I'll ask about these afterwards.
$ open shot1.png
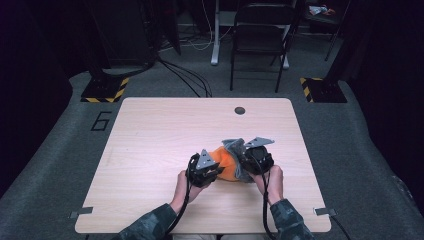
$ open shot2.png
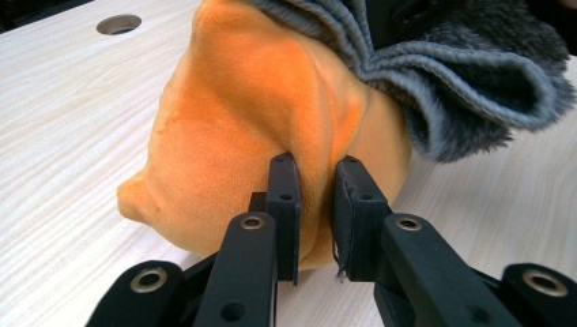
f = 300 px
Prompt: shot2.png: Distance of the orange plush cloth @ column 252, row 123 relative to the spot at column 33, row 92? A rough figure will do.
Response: 27 centimeters

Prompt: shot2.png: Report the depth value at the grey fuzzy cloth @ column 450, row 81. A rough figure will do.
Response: 12 centimeters

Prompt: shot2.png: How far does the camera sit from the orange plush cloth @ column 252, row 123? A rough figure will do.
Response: 10 centimeters

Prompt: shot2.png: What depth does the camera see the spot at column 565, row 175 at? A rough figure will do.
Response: 21 centimeters

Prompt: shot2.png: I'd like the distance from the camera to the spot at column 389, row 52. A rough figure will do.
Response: 12 centimeters

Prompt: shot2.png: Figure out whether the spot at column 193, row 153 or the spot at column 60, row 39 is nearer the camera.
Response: the spot at column 193, row 153

